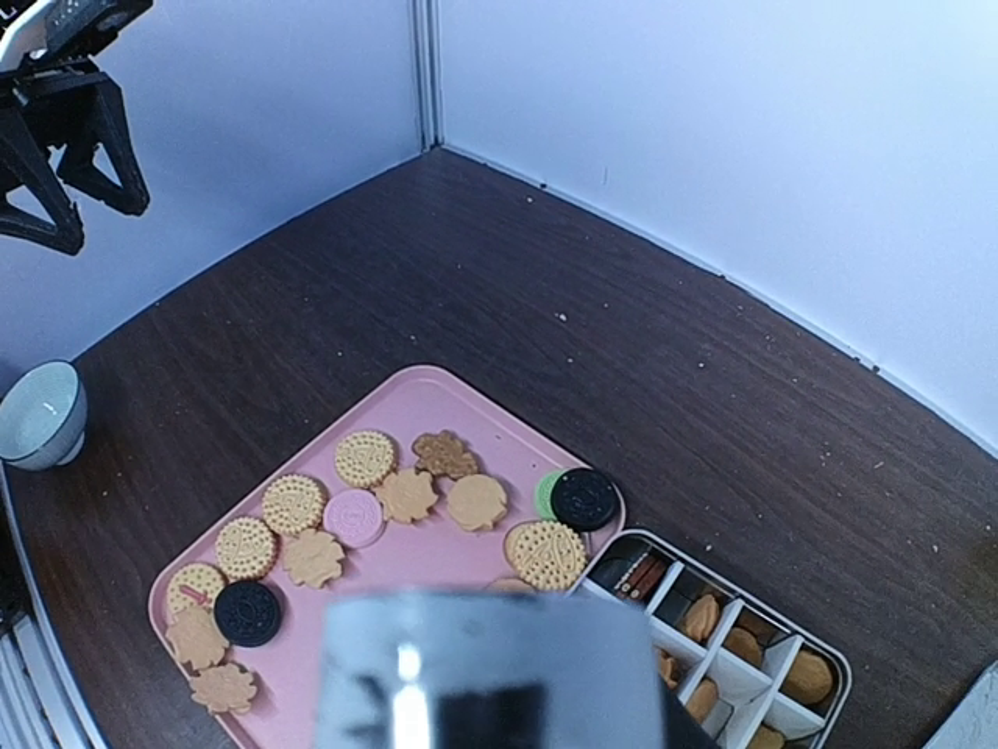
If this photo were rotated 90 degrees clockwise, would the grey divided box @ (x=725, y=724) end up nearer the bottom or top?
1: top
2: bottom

2

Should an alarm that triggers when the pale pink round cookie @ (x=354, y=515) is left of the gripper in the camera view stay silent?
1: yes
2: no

2

